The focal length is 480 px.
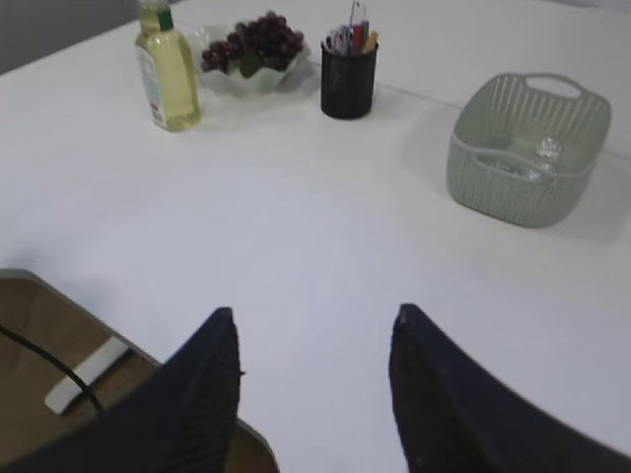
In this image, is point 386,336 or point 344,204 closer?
point 386,336

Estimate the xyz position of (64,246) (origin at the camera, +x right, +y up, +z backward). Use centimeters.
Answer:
(-28.3, -3.2, -54.5)

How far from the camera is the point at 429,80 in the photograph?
825mm

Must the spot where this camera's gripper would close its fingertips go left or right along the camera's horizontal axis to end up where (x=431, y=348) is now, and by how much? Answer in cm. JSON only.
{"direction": "right", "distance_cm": 2.3}

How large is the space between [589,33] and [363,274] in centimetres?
78.1

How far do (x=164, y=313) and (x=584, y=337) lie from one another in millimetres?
402

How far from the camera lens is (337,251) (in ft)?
1.76

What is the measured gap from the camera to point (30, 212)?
58.8 cm

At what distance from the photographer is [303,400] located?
414 mm

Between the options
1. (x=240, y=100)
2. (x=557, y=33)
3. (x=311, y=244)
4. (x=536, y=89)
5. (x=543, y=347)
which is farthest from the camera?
(x=557, y=33)

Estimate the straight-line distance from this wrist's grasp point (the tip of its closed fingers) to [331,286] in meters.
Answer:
0.39

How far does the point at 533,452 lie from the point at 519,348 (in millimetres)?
429

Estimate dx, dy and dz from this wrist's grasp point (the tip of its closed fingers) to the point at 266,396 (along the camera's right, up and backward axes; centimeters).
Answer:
(-4.2, -12.8, -29.5)

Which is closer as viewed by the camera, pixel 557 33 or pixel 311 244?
pixel 311 244

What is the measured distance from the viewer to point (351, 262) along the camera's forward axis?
52.6 cm

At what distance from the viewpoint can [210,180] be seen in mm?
629

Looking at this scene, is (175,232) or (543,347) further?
(175,232)

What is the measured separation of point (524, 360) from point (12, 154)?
2.255 feet

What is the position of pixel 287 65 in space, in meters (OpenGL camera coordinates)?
(-0.049, 0.247, -0.785)

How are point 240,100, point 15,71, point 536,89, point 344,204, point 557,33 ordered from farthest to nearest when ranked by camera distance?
point 557,33 > point 15,71 > point 240,100 > point 536,89 > point 344,204

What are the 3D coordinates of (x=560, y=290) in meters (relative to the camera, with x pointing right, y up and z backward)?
(0.249, -0.074, -0.499)

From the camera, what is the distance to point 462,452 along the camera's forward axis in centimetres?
7.0

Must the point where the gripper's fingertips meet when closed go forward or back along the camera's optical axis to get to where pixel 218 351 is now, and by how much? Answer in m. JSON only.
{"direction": "back", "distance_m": 0.026}

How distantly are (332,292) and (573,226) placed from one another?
11.69 inches

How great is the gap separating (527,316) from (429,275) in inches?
3.98

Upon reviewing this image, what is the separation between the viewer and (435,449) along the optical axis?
0.09 meters

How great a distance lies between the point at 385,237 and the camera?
1.814 ft
